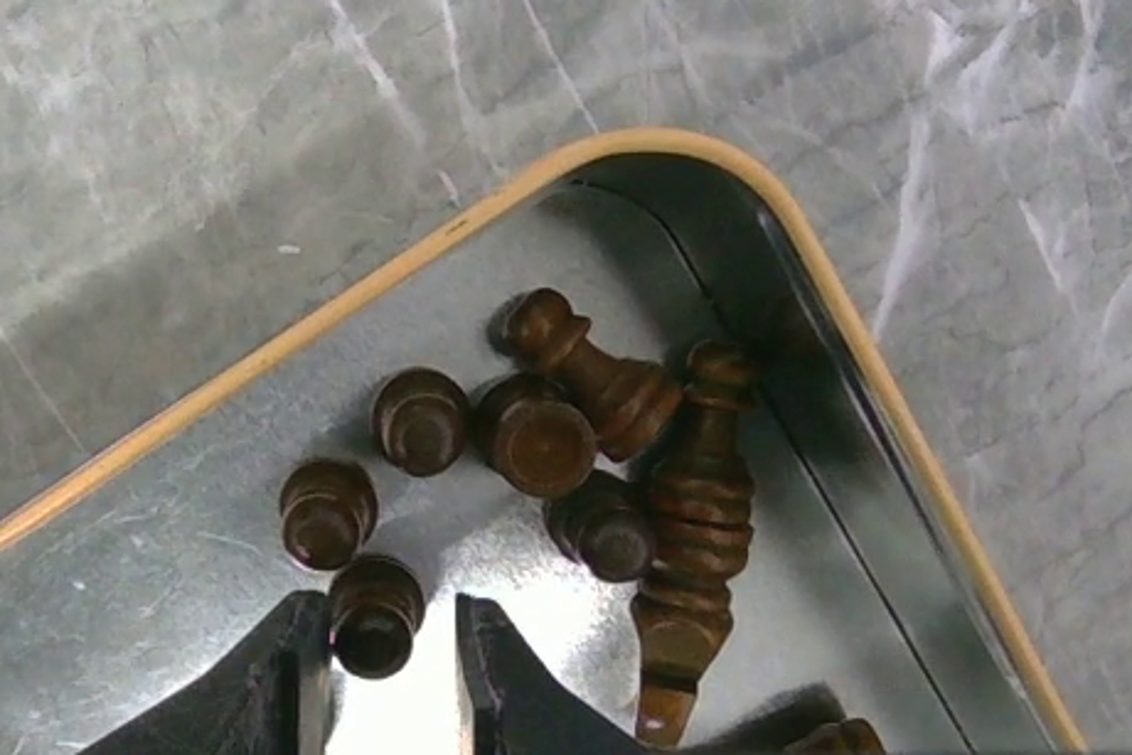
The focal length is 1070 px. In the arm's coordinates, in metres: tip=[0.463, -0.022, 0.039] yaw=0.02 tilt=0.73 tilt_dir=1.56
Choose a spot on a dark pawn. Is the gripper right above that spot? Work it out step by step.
Dark pawn: pixel (375, 611)
Going straight down, the gripper lands at: (392, 612)
Error right in the picture ~ -0.003 m
Error up in the picture ~ 0.000 m
Picture right, in the arm's axes = (cos(yaw), sin(yaw)) = (cos(0.02), sin(0.02)) = (1.000, 0.020)
Picture up, in the arm's axes = (-sin(yaw), cos(yaw)) = (-0.020, 1.000)
Move = error right * picture right + error up * picture up = -0.003 * (1.000, 0.020) + 0.000 * (-0.020, 1.000) = (-0.003, 0.000) m
Goal = tip + move = (0.463, -0.022) + (-0.003, 0.000) = (0.460, -0.022) m
Distance to move = sqrt((-0.003)**2 + 0.000**2) = 0.003 m
Lined up (within 0.02 m)? 0.003 < 0.02, so yes
